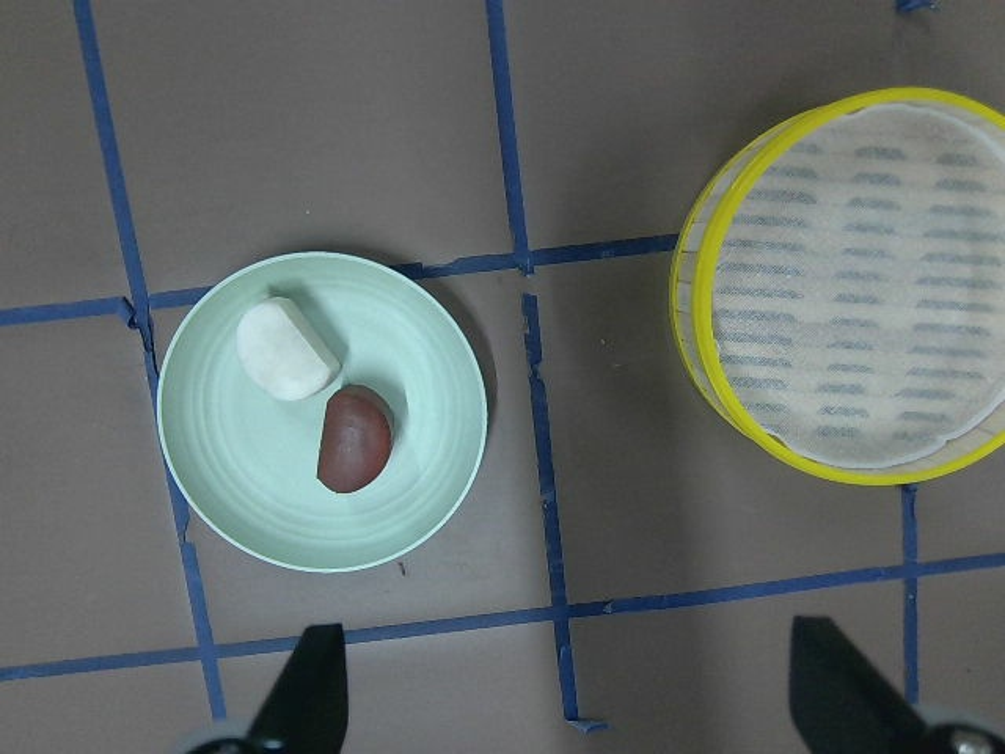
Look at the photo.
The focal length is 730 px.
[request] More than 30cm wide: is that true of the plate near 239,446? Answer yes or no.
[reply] No.
